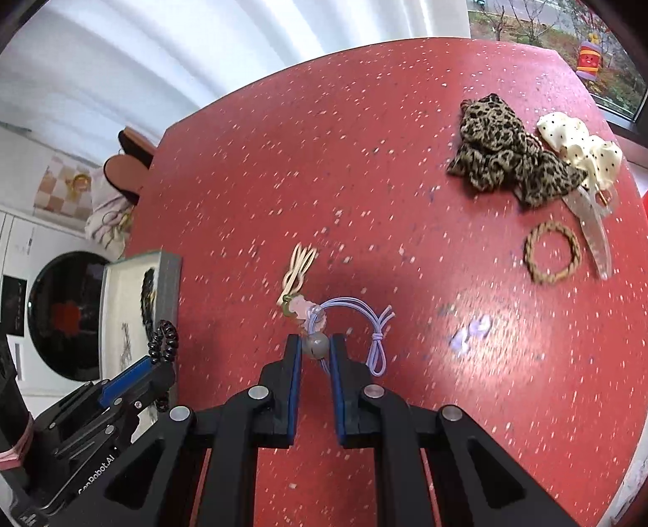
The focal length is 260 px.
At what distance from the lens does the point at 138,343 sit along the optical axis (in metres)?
0.29

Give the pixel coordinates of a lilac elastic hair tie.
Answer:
(377, 327)

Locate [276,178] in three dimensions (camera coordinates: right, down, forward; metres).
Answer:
(-0.050, -0.090, 0.261)

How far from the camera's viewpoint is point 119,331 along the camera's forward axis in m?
0.33

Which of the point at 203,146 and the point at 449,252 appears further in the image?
the point at 203,146

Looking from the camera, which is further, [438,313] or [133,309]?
[133,309]

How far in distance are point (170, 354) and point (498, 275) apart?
25.2cm

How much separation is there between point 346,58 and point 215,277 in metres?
0.34

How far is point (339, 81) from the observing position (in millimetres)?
267

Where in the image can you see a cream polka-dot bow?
(584, 147)

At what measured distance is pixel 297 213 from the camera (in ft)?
0.79

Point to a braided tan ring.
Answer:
[553,258]

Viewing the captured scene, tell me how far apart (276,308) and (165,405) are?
13.0 centimetres

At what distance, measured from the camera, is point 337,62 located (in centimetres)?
28.0

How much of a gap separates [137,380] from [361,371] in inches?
5.93

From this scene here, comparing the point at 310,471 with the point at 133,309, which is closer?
the point at 310,471

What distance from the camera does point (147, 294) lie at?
0.29 m

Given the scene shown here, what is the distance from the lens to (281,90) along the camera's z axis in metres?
0.30

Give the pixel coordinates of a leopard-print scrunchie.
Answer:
(501, 155)

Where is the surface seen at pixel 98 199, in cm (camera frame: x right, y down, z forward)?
(-69.0, -21.3, 55.3)

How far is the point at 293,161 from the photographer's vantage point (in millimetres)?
258
